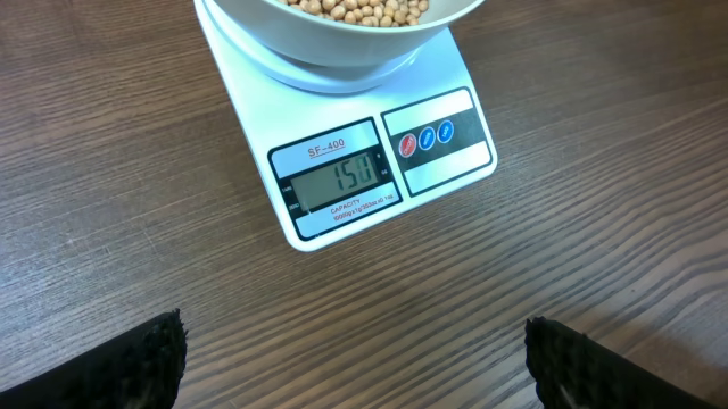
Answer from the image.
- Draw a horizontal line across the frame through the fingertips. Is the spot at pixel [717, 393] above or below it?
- Below.
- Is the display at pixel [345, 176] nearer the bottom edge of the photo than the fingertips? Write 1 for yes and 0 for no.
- 0.
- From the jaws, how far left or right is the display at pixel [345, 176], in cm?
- 1 cm to the left.
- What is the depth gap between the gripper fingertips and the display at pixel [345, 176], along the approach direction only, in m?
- 0.13 m.
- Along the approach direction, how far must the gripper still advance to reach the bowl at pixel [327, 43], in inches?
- 4 in.
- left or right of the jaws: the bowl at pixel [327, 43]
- Left.
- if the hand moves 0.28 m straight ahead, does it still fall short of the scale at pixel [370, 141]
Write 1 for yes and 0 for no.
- 0
